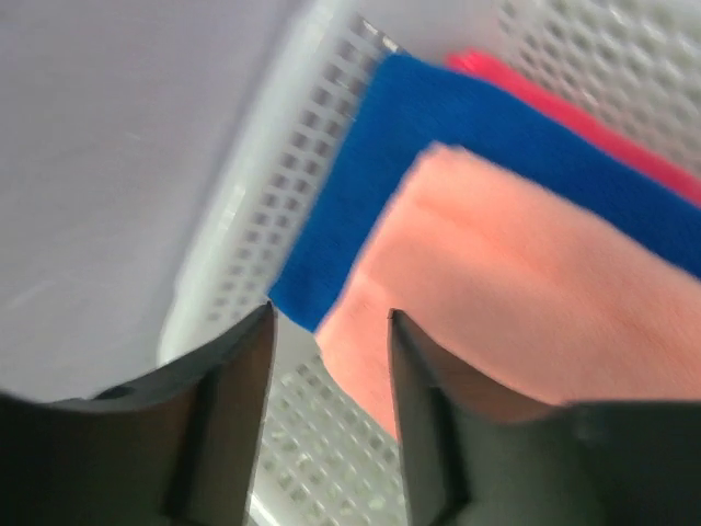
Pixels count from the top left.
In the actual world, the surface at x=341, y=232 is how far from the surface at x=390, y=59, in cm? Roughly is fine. 8
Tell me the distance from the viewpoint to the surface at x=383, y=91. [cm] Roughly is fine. 18
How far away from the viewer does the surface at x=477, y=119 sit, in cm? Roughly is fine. 17
